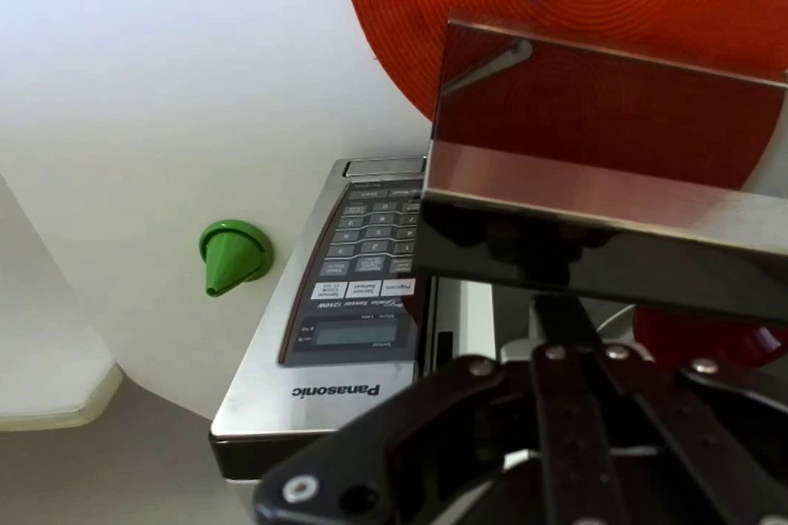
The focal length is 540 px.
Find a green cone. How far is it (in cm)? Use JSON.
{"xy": [232, 254], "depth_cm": 50.0}
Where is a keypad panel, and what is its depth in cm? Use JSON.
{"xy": [357, 270], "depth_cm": 31.8}
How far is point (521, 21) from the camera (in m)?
0.405
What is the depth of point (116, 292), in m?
0.571
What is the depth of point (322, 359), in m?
0.259
